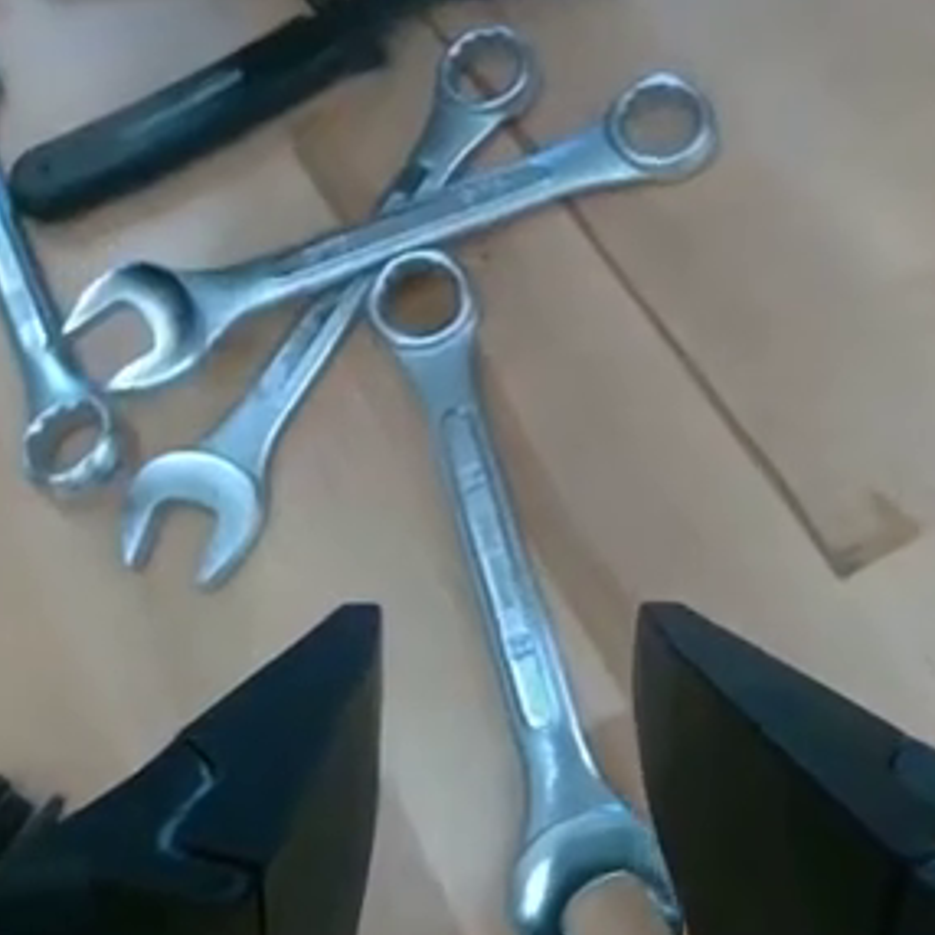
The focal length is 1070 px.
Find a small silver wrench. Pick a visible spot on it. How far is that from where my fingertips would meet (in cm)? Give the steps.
Where the fingertips would meet: at (546, 650), depth ≈ 10.9 cm
Small silver wrench: at (590, 845), depth ≈ 17.8 cm
Forward = object depth − fingertip depth = 17.8 − 10.9 = 6.9 cm
Right of the fingertips ≈ 1.4 cm
Down from the fingertips ≈ 4.4 cm
Straight-line distance = √(forward² + right² + down²) = √(6.9² + 1.4² + 4.4²) = 8.3 cm
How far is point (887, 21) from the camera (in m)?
0.232
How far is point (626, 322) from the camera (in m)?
0.216
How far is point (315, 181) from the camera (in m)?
0.243
